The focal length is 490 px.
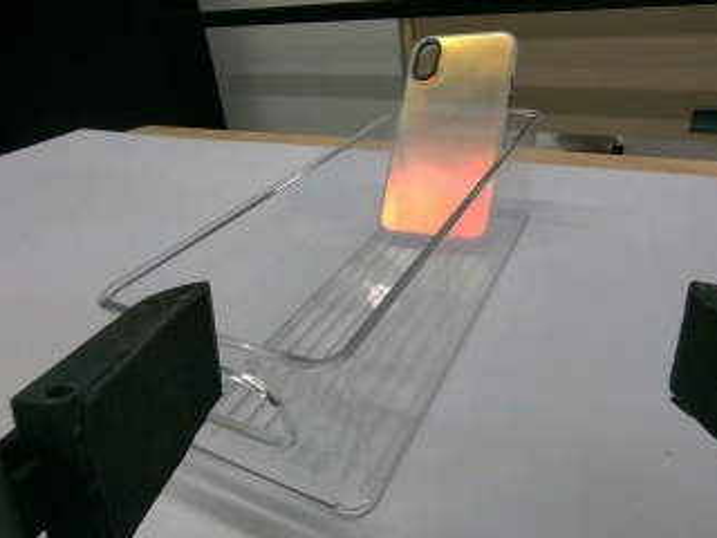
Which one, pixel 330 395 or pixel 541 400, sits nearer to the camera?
pixel 330 395

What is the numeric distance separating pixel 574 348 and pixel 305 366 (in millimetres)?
149

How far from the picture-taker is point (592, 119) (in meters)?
1.306

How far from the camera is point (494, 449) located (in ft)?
0.597

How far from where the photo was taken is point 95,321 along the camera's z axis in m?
0.292

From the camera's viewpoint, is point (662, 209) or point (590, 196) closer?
point (662, 209)

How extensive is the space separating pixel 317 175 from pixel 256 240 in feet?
0.187

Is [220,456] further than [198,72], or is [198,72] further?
[198,72]

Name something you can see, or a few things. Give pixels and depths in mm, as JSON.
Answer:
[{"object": "tray", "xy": [263, 355], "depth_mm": 134}, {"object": "phone", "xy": [449, 135], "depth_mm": 317}]

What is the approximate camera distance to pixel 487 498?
0.165 metres

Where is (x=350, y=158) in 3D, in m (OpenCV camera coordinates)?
(-0.004, -0.067, 0.297)

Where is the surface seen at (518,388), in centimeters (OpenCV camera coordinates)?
(6.9, 5.2, 20.5)

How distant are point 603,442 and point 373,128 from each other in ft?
0.733

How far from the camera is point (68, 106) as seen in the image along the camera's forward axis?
55.72 inches

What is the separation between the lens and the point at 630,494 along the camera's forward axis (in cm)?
15.9

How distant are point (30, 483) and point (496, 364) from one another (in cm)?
19.1

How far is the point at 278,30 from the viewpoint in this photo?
1.611 metres

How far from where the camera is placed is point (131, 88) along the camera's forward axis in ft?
5.076
